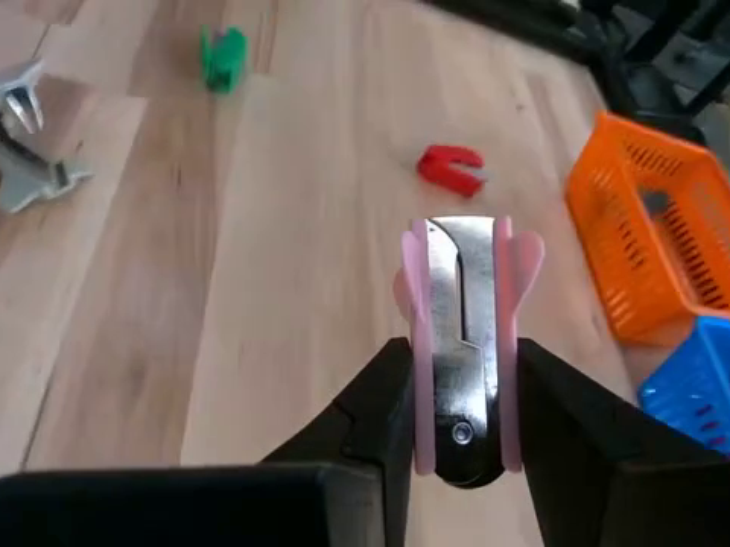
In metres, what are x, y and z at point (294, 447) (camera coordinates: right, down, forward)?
(-0.009, 0.022, 0.064)

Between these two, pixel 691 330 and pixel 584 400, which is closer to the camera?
pixel 584 400

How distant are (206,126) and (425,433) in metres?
0.223

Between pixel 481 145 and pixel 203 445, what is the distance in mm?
261

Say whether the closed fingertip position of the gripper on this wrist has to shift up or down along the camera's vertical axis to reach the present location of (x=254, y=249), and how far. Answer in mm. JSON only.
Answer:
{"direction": "up", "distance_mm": 29}

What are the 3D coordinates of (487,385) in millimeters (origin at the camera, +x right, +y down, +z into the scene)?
(24, 22, 93)

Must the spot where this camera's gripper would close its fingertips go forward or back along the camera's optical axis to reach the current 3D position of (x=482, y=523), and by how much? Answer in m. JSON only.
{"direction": "forward", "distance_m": 0.085}

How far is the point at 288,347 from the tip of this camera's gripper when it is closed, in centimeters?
11.7

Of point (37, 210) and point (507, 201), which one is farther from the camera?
point (507, 201)

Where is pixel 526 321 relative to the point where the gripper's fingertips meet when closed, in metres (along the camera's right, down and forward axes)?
(0.065, 0.007, 0.153)

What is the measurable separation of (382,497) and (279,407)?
138 mm

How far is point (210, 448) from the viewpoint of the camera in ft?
0.588

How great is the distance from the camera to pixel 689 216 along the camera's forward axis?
337 mm

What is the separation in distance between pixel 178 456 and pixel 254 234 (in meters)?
0.102

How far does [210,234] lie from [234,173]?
0.133 feet

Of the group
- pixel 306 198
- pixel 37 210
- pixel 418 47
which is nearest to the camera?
pixel 37 210

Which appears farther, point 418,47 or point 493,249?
point 418,47

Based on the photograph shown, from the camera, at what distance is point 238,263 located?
0.736ft

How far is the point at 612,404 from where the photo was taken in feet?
0.226

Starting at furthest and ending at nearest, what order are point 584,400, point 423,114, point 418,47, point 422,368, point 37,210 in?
point 418,47 → point 423,114 → point 37,210 → point 422,368 → point 584,400

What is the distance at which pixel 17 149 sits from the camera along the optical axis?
20.7 cm

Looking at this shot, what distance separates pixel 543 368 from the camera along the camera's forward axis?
0.275 feet

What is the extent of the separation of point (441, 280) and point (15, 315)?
0.161m

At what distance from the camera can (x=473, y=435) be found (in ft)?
0.299

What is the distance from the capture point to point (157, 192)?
0.763 feet

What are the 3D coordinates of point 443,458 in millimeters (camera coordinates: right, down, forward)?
(15, 35, 92)

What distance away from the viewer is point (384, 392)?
0.257ft
